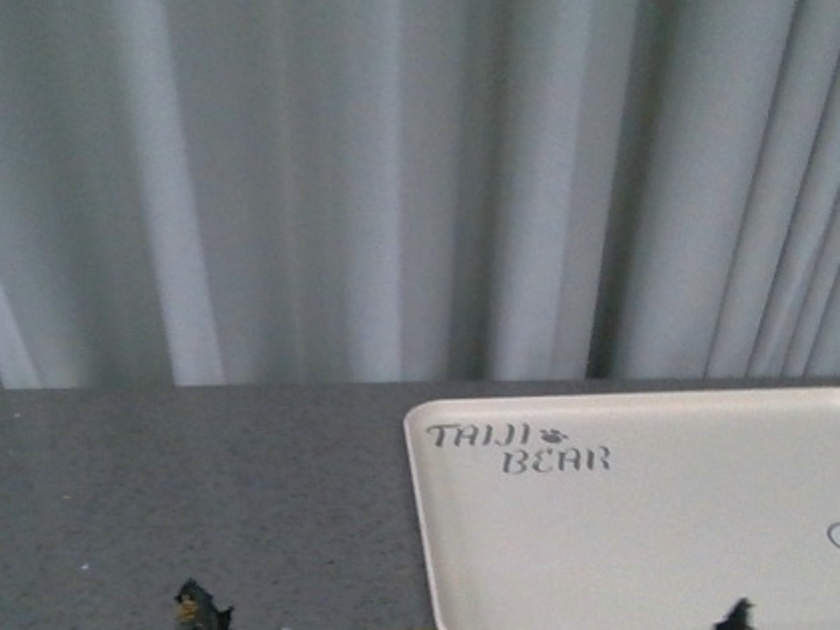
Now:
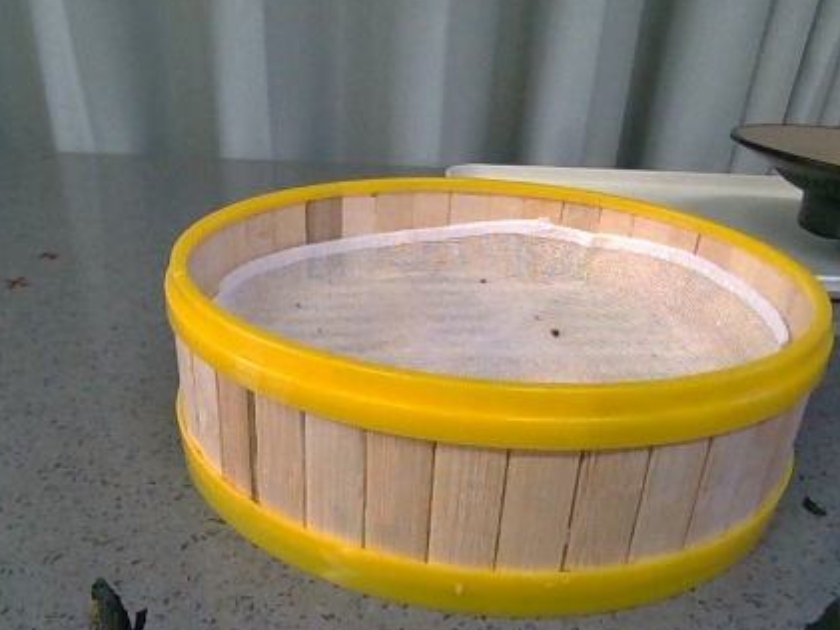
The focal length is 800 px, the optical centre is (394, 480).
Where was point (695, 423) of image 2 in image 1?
out of view
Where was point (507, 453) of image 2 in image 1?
out of view
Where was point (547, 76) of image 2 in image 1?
[507, 293]
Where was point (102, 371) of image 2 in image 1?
out of view
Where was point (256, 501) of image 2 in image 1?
out of view
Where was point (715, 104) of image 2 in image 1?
[683, 316]
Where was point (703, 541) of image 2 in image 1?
out of view
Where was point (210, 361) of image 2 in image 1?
out of view
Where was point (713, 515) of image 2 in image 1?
out of view
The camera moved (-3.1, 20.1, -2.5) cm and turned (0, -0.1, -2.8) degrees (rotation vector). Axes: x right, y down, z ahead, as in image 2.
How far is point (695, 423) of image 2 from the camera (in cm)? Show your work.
Same point in image 1: out of view, so can't triangulate
Depth by eye ≈ 19.1 cm
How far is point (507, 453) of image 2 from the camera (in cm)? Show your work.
Same point in image 1: out of view, so can't triangulate
Depth by eye ≈ 18.6 cm
